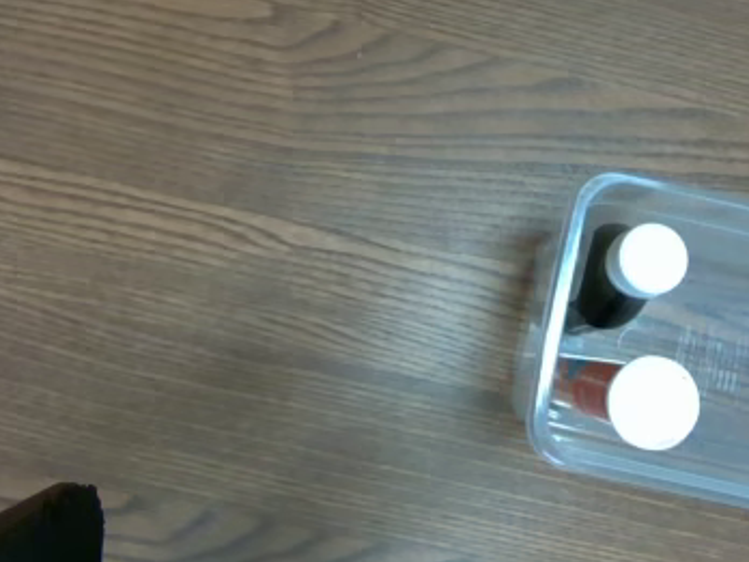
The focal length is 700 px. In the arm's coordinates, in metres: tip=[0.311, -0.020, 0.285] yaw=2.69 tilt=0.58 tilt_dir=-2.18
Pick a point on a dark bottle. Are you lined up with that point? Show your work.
Dark bottle: pixel (638, 255)
Spot straight below the gripper: (373, 400)
Error right in the picture: about 0.104 m
Error up in the picture: about 0.067 m
Picture right, in the arm's axes = (cos(yaw), sin(yaw)) = (cos(2.69), sin(2.69)) = (-0.900, 0.436)
Picture up, in the arm's axes = (-sin(yaw), cos(yaw)) = (-0.436, -0.900)
Move = error right * picture right + error up * picture up = 0.104 * (-0.900, 0.436) + 0.067 * (-0.436, -0.900) = (-0.123, -0.015) m
Target = tip + move = (0.311, -0.020) + (-0.123, -0.015) = (0.188, -0.035) m
Length of the move = sqrt((-0.123)^2 + (-0.015)^2) = 0.124 m
Lined up (within 0.02 m)? 0.124 >= 0.02, so no
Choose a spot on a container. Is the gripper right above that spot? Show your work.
Container: pixel (743, 321)
Spot straight below the gripper: (373, 400)
Error right in the picture: about 0.215 m
Error up in the picture: about 0.048 m
Picture right, in the arm's axes = (cos(yaw), sin(yaw)) = (cos(2.69), sin(2.69)) = (-0.900, 0.436)
Picture up, in the arm's axes = (-sin(yaw), cos(yaw)) = (-0.436, -0.900)
Move = error right * picture right + error up * picture up = 0.215 * (-0.900, 0.436) + 0.048 * (-0.436, -0.900) = (-0.214, 0.051) m
Target = tip + move = (0.311, -0.020) + (-0.214, 0.051) = (0.097, 0.031) m
Length of the move = sqrt((-0.214)^2 + 0.051^2) = 0.220 m
Lined up (within 0.02 m)? 0.220 >= 0.02, so no
